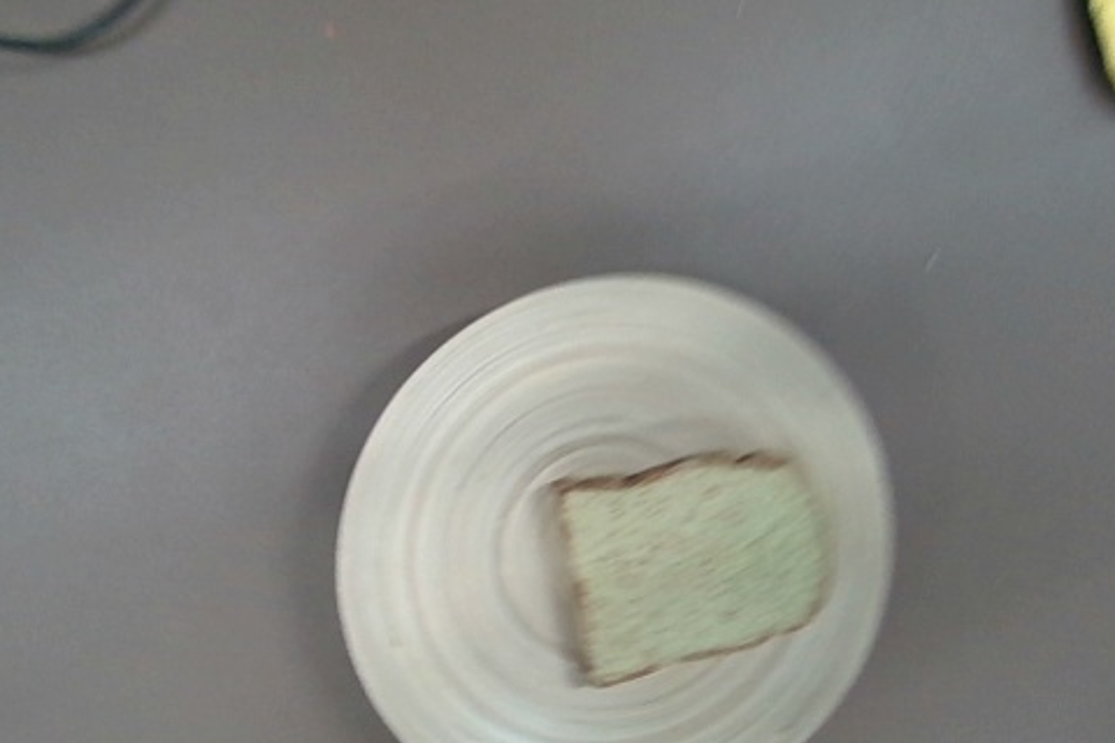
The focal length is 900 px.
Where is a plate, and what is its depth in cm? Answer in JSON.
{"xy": [619, 372], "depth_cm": 48.5}
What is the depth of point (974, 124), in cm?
51.9
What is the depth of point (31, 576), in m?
0.47
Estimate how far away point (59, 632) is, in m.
0.47
